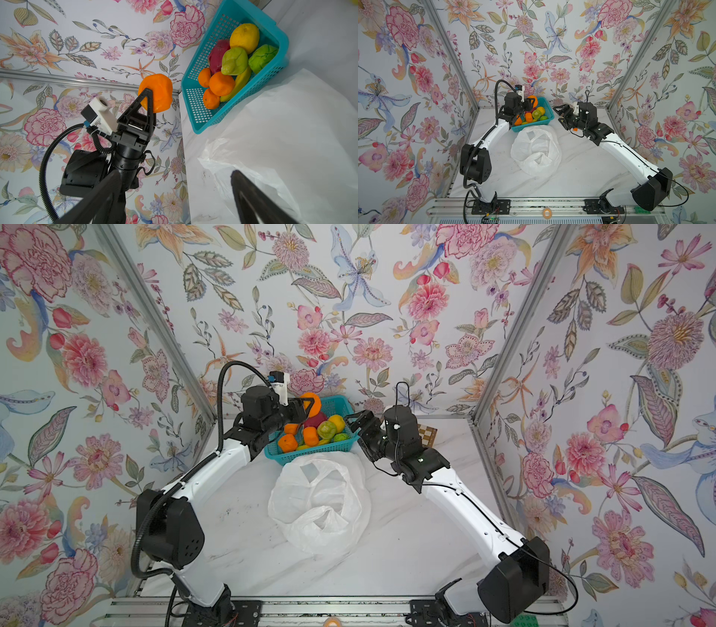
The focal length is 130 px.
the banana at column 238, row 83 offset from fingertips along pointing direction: 0.316 m.
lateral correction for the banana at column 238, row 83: Right.
